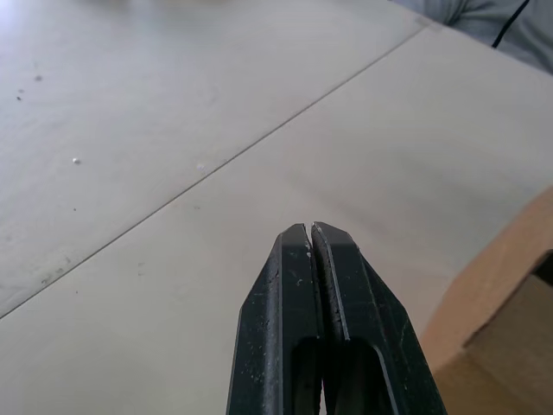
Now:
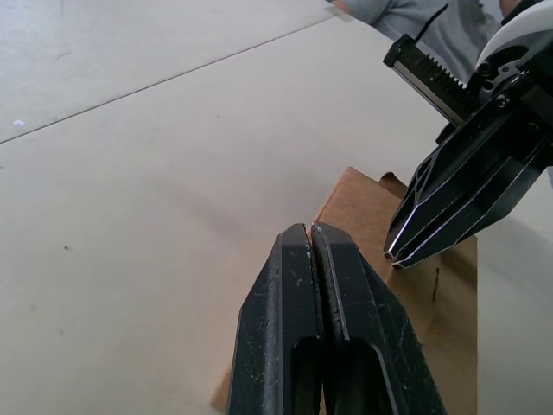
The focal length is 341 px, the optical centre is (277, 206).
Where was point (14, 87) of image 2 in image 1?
[183, 136]
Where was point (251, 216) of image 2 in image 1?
[400, 247]
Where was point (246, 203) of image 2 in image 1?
[393, 234]
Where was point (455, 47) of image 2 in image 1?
[548, 40]
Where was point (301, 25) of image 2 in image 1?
[396, 42]
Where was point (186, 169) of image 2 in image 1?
[334, 203]
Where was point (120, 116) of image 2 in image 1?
[268, 155]
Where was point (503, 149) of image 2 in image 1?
out of view
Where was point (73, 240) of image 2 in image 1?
hidden
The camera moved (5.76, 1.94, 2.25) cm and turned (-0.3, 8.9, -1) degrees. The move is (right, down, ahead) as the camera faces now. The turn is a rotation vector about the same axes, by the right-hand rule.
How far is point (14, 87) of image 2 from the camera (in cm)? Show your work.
Same point in image 1: (183, 136)
Lens distortion: small
Without the rotation = (183, 136) rotated by (0.3, -8.9, 1) degrees = (124, 128)
Disparity in x = 124 - 14 = 110 px
Pixels from centre = 124 - 277 = -153 px
Depth = (focal length * move right - pixels from centre * move ahead) / disparity = (341 * 5.76 - (-153) * 2.25) / 110 = (1964.16 - (-344.25)) / 110 = 2308.41 / 110 = 21.0 cm
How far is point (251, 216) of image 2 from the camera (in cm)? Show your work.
Same point in image 1: (400, 247)
Lens distortion: small
Without the rotation = (400, 247) rotated by (0.3, -8.9, 1) degrees = (342, 245)
Disparity in x = 342 - 251 = 91 px
Pixels from centre = 342 - 277 = 65 px
Depth = (focal length * move right - pixels from centre * move ahead) / disparity = (341 * 5.76 - 65 * 2.25) / 91 = (1964.16 - 146.25) / 91 = 1817.91 / 91 = 20.0 cm
